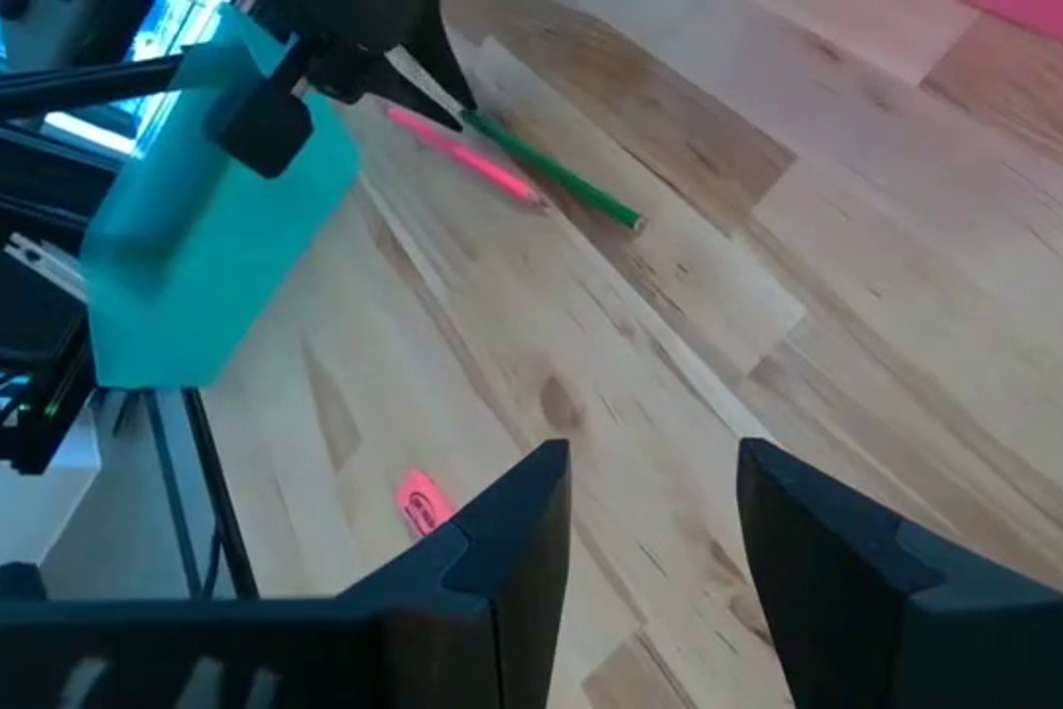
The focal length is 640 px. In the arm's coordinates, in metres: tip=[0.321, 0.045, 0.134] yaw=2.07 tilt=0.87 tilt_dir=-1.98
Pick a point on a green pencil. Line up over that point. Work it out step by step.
Green pencil: pixel (621, 213)
Spot straight below the gripper: (875, 503)
Error right in the picture ≈ -0.098 m
Error up in the picture ≈ 0.138 m
Picture right, in the arm's axes = (cos(yaw), sin(yaw)) = (cos(2.07), sin(2.07)) = (-0.479, 0.878)
Picture up, in the arm's axes = (-sin(yaw), cos(yaw)) = (-0.878, -0.479)
Move = error right × picture right + error up × picture up = -0.098 × (-0.479, 0.878) + 0.138 × (-0.878, -0.479) = (-0.074, -0.152) m
New position = tip + move = (0.321, 0.045) + (-0.074, -0.152) = (0.247, -0.107) m
Distance to move = √((-0.074)² + (-0.152)²) = 0.169 m
Lined up to begin with (within 0.02 m)? 0.169 ≥ 0.02, so no
